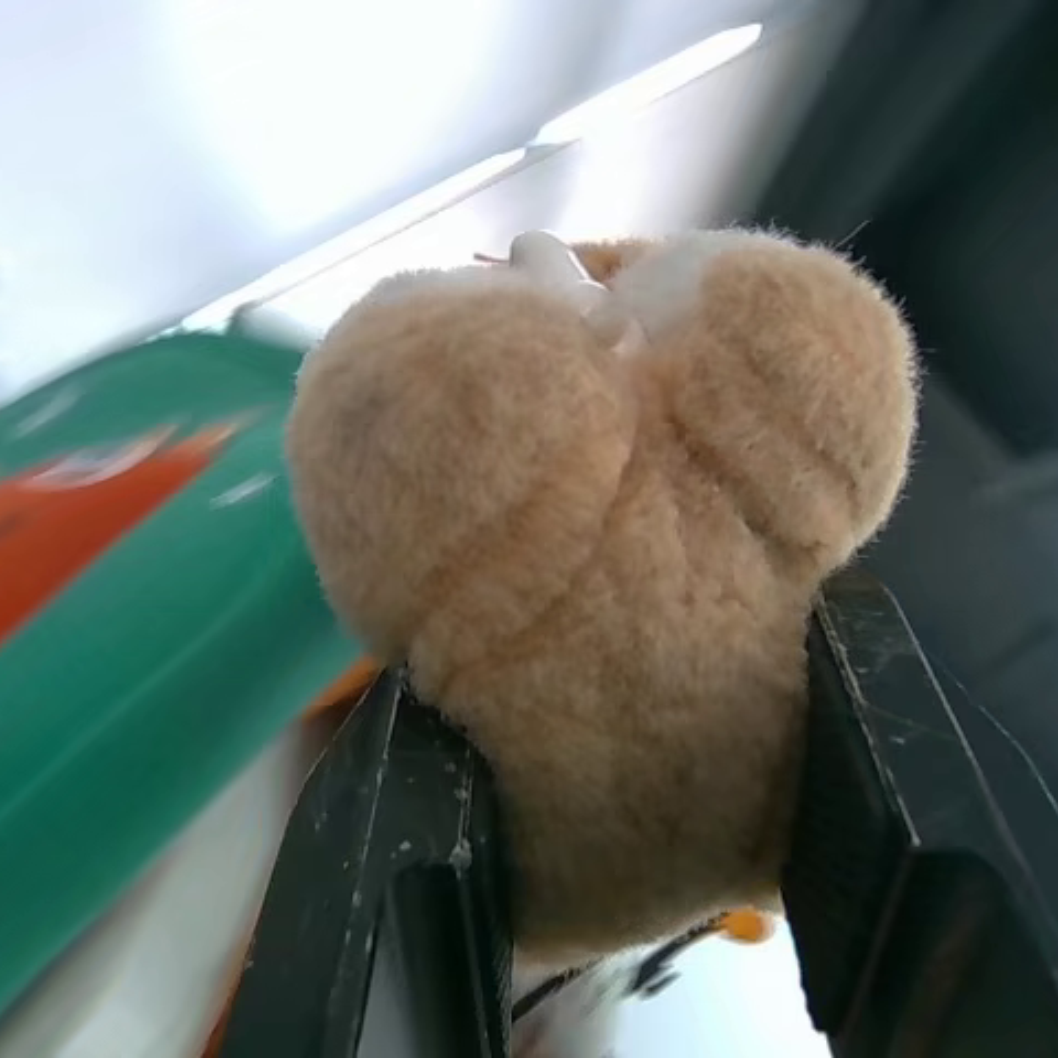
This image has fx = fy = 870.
I'd like the real length of the plush toy, please. (Unit: millimetres) A rough figure will do. Tell me briefly.
=> I'd guess 76 millimeters.
Hey, how wide's the plush toy in millimetres? A rough figure will do. Tell me briefly.
=> Somewhere near 48 millimeters.
